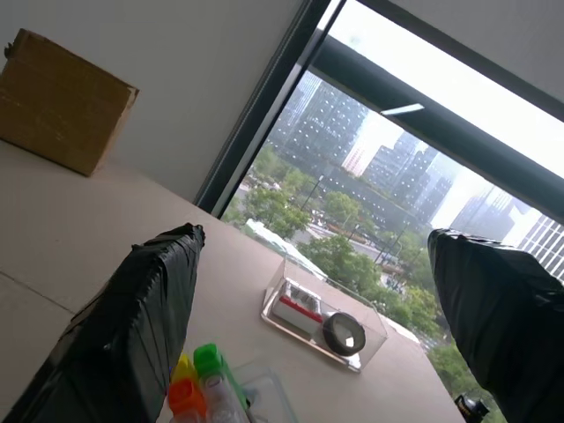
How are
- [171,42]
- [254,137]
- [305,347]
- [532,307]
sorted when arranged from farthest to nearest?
[254,137]
[171,42]
[305,347]
[532,307]

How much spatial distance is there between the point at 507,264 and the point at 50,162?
61.7 centimetres

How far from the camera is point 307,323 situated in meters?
0.46

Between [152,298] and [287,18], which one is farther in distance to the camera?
[287,18]

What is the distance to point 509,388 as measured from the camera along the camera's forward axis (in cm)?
6.8

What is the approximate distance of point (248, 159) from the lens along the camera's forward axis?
115.4 centimetres

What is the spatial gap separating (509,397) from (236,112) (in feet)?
2.98

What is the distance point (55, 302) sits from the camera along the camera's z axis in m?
0.28

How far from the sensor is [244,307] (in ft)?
1.55

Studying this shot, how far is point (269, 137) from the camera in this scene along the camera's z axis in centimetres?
115.5

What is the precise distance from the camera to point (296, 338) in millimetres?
463

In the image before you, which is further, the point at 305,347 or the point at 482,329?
the point at 305,347

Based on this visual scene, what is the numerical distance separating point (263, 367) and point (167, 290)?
312mm

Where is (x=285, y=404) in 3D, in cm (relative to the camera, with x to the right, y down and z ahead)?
(0.7, 16.9, 30.1)

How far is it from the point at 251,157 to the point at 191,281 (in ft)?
3.53

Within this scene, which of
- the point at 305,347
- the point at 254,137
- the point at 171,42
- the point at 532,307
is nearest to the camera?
the point at 532,307

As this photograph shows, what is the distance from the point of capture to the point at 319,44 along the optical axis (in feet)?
3.47

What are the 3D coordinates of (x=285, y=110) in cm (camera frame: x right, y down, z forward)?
(2.4, -32.6, 113.1)

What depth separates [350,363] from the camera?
460 mm

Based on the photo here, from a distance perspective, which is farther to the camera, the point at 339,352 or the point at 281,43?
the point at 281,43

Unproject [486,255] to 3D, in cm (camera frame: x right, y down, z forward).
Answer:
(4.6, 1.0, 7.5)

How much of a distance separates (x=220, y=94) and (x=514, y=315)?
87.7 cm
